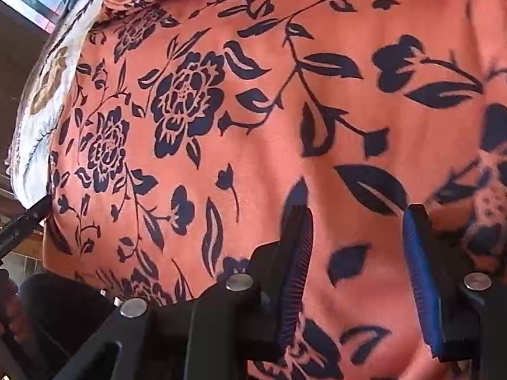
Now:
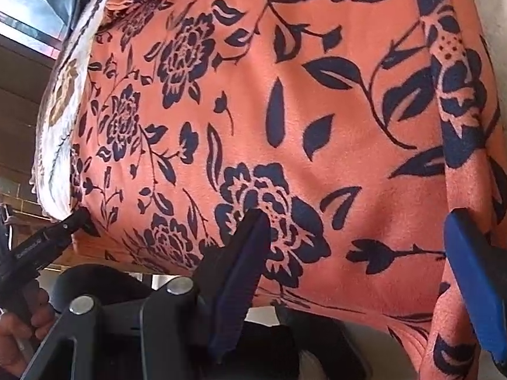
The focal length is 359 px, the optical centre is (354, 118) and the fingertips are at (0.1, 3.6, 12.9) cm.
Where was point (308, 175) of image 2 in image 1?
[330, 303]
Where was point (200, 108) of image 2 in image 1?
[199, 174]
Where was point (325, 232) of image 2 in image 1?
[341, 362]
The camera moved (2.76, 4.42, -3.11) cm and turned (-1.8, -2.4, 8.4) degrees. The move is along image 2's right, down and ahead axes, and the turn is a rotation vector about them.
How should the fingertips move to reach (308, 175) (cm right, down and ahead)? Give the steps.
Match in image 1: (330, 303)
Lens distortion: too large to triangulate
Estimated depth ≈ 16.7 cm
Right of the camera = (x - centre x) × depth / focal length = (308 - 354) × 16.7 / 359 = -2.1 cm
Down from the camera = (y - centre y) × depth / focal length = (175 - 118) × 16.7 / 359 = 2.7 cm
From the fingertips = (right, down, depth) - fingertips = (-2.1, 2.7, 16.7) - (0.1, 3.6, 12.9) = (-2.2, -0.9, 3.8) cm
Is that point where the fingertips would close? no
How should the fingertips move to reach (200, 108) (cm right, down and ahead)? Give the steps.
Match in image 1: (199, 174)
Lens distortion: too large to triangulate
Estimated depth ≈ 22.1 cm
Right of the camera ≈ -10.1 cm
Down from the camera ≈ -0.7 cm
From the fingertips = (right, down, depth) - fingertips = (-10.1, -0.7, 22.1) - (0.1, 3.6, 12.9) = (-10.2, -4.3, 9.2) cm
Is that point where the fingertips would close? no
